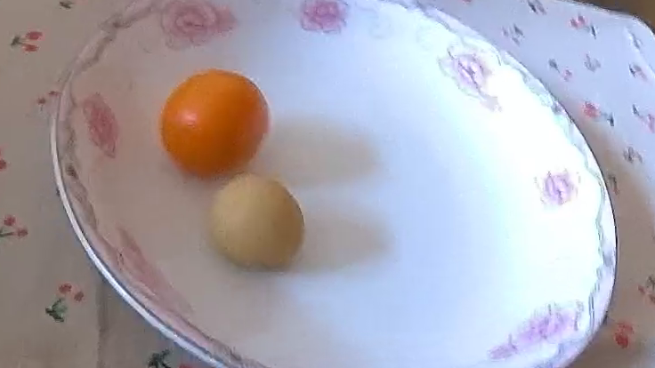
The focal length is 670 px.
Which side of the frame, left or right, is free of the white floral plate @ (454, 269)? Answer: left
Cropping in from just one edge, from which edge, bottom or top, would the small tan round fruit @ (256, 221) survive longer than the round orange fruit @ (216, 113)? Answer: top
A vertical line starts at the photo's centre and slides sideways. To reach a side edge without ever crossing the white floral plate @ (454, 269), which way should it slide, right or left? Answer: left
